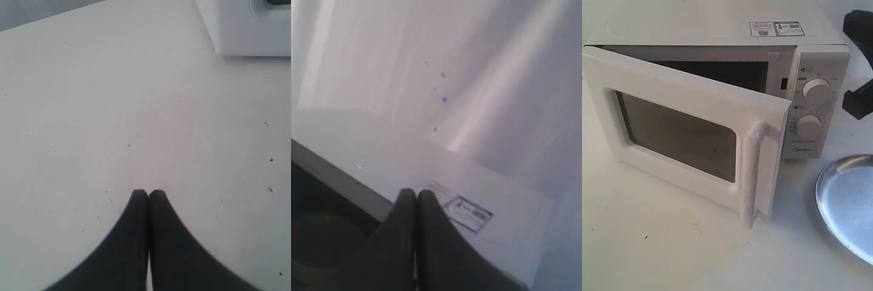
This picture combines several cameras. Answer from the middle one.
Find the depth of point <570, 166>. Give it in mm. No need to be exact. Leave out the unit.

593

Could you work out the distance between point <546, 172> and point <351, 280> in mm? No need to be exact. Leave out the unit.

595

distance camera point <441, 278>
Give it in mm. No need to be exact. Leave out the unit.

65

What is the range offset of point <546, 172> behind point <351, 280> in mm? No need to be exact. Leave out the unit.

547

